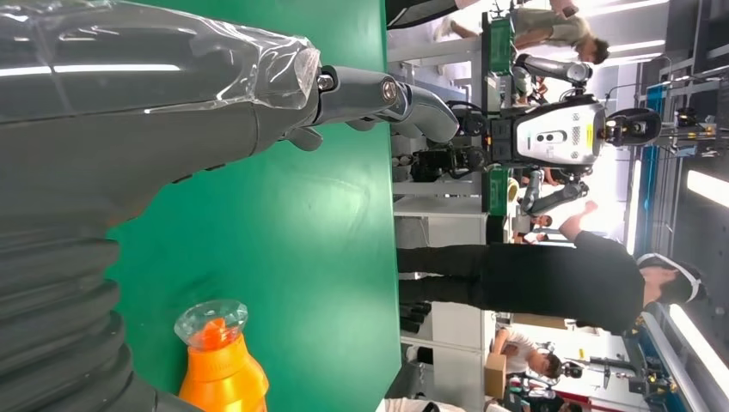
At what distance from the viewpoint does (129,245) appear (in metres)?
0.295

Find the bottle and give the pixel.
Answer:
(217, 361)
